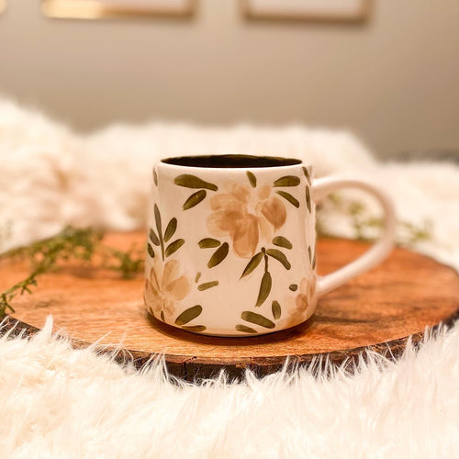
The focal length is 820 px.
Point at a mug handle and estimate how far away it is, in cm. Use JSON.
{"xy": [371, 252], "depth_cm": 43.9}
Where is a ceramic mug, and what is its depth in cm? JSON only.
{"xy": [241, 243], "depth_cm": 39.1}
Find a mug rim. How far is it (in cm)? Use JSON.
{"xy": [230, 157], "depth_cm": 45.0}
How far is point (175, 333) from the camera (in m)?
0.41
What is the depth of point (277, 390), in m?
0.37
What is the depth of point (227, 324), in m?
0.39
